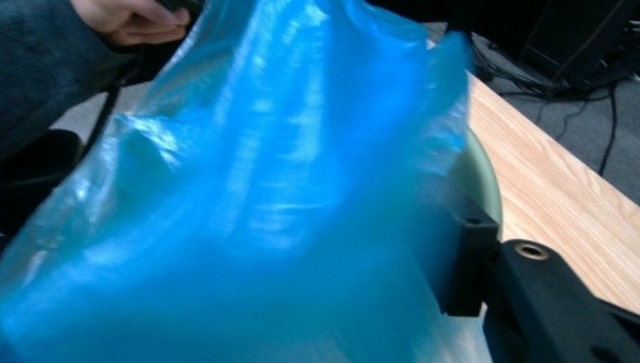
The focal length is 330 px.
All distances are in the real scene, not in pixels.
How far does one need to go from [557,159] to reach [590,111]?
1282 millimetres

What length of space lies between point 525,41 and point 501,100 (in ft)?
3.836

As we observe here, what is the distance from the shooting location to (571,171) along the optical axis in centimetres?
41.5

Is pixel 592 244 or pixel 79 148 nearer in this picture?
pixel 592 244

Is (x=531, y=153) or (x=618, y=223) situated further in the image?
(x=531, y=153)

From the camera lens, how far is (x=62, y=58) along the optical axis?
10.70 inches

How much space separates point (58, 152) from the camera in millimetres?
389

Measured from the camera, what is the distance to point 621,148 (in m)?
1.237

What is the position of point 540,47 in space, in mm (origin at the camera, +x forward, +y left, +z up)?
(1357, -917, 556)

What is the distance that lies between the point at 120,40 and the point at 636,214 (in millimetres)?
558

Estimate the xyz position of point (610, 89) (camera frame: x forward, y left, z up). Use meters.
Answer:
(1.454, -1.290, 0.407)

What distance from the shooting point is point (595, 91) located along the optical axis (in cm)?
144.4

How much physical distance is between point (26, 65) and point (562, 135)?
158.1 cm

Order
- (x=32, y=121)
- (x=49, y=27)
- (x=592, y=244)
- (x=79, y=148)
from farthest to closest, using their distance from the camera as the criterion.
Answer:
(x=79, y=148), (x=592, y=244), (x=32, y=121), (x=49, y=27)

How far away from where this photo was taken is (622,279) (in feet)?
1.074

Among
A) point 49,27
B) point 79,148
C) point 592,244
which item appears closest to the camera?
point 49,27

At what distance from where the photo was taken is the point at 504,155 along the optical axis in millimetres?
436

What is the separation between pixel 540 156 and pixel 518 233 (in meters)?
0.136

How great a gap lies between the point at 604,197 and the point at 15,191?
0.678 m

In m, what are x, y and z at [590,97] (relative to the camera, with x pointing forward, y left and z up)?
(1.429, -1.183, 0.367)

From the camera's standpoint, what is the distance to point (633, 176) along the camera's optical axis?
1155 mm

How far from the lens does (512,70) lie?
149.7 centimetres

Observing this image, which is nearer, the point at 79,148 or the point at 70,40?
the point at 70,40
